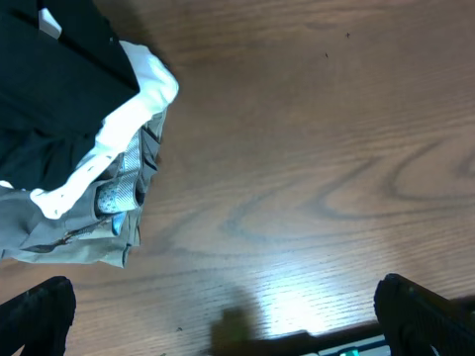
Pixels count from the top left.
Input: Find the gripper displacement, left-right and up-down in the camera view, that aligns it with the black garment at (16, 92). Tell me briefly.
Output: Just 6.6in to the left and 0.8in up.
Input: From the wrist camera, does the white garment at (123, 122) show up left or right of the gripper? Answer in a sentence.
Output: I'm going with left.
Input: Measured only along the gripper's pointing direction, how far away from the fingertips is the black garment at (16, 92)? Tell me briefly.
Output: 7.4in.
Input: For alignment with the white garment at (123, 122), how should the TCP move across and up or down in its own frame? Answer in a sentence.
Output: The gripper should go 4.4in to the left and 1.1in down.
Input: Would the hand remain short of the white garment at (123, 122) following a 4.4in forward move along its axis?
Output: yes
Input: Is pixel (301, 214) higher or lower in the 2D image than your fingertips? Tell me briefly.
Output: Pixel (301, 214) is higher in the 2D image.
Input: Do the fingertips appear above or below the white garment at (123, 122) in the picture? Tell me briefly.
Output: The fingertips appear below the white garment at (123, 122) in the picture.
